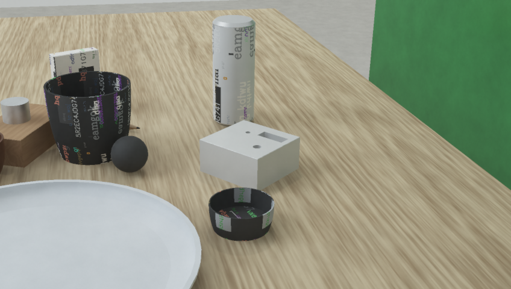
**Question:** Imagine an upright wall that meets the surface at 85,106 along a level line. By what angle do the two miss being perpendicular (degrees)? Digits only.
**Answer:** 89

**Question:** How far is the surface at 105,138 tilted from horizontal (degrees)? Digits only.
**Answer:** 81

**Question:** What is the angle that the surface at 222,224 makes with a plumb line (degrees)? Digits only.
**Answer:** 6

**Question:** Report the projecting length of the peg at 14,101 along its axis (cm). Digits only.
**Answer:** 2

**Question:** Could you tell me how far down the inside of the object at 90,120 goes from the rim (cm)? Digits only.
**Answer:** 8

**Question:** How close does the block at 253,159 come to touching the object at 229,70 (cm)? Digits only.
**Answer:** 7

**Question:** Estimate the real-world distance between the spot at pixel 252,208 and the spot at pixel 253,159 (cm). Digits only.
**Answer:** 6

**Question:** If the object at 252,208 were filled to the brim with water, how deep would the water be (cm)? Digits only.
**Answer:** 2

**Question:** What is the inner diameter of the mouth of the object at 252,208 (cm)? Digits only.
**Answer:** 6

